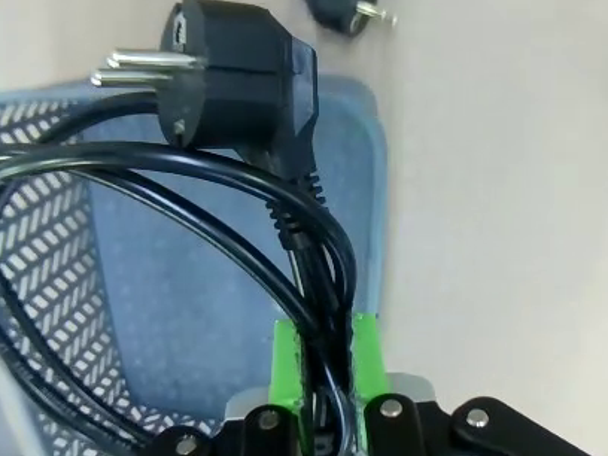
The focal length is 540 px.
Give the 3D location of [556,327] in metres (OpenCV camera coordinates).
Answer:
(0.181, 0.072, 0.356)

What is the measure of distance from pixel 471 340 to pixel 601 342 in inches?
3.99

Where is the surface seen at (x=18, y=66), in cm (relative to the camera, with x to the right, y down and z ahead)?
(-21.3, -11.8, 35.1)

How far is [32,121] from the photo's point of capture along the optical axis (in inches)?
11.45

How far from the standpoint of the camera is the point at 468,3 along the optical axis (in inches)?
11.22

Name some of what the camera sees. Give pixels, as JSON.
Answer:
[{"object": "cord", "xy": [137, 157]}]

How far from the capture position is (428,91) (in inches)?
12.21

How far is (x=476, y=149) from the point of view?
31.8 centimetres

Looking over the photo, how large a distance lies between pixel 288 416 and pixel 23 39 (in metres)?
0.356

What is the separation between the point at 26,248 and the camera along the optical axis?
1.004 feet

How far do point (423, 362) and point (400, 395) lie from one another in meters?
0.292

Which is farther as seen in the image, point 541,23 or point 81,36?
point 81,36

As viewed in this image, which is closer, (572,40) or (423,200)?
(572,40)

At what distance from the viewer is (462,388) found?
39.1 cm

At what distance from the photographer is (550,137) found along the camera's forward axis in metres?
0.306

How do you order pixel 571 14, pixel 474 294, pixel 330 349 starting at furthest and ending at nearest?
1. pixel 474 294
2. pixel 571 14
3. pixel 330 349

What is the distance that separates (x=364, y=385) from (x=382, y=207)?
105 millimetres

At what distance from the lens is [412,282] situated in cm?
36.3
